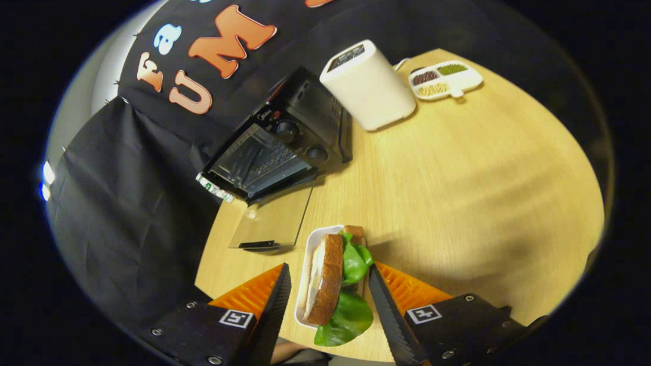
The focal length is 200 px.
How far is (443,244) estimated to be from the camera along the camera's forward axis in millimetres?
189

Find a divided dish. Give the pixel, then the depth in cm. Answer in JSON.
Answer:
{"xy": [446, 80], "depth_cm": 27.6}

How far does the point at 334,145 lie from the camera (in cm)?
33.1

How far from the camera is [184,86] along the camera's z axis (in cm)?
63.7

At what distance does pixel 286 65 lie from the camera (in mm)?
568

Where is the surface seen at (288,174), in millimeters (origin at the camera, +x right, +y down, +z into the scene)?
(-82, -22, 428)

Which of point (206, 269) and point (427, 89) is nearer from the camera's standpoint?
point (427, 89)

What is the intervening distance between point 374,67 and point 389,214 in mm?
255

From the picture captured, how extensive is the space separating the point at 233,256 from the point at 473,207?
1.847ft

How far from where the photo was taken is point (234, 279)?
1.384 ft

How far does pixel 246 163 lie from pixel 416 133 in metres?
0.435

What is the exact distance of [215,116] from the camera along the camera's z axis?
81.4 centimetres

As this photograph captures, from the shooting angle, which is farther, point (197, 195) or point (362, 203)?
point (197, 195)

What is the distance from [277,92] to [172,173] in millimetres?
1040

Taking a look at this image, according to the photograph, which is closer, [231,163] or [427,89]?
[427,89]

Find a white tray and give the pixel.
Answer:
(306,273)

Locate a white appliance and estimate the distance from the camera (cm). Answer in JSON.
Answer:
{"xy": [370, 86], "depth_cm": 27.1}

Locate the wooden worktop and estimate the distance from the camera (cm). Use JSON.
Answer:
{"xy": [462, 190], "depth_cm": 20.4}

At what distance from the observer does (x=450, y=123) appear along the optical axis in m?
0.252

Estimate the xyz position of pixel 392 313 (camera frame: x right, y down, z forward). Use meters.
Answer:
(0.033, 0.074, 0.071)

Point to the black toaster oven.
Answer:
[280,142]

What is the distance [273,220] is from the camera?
1.389 feet
